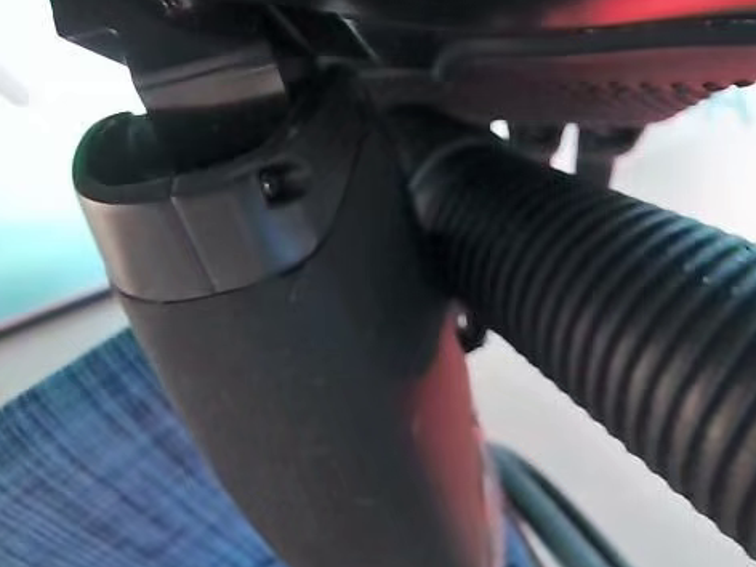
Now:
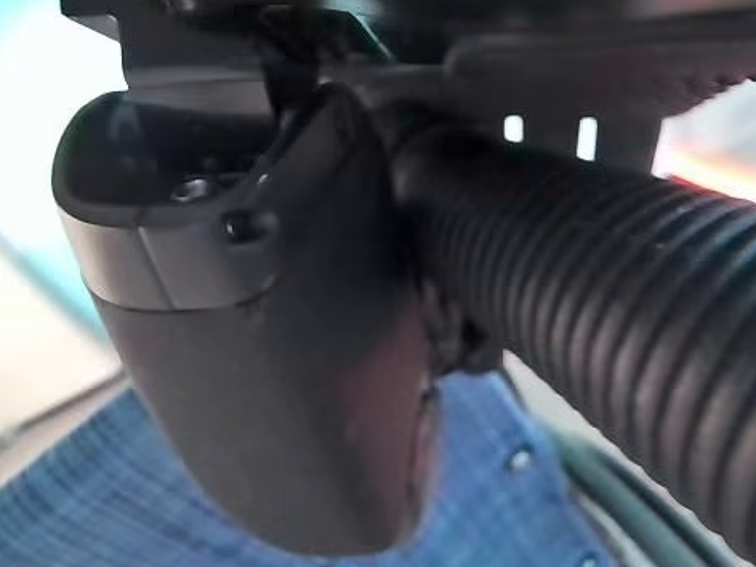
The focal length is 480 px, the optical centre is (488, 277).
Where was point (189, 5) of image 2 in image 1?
on the gripper
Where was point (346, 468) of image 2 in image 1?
on the gripper
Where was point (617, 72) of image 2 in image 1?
on the gripper
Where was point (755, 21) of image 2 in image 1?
on the gripper
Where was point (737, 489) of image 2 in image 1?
on the gripper
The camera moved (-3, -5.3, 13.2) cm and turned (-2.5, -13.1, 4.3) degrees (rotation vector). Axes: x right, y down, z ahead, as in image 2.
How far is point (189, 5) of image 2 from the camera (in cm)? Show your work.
In image 1: it moves with the camera, so can't triangulate
Depth ≈ 5.2 cm
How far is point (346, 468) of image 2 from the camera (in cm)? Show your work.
In image 1: it moves with the camera, so can't triangulate
Depth ≈ 7.2 cm
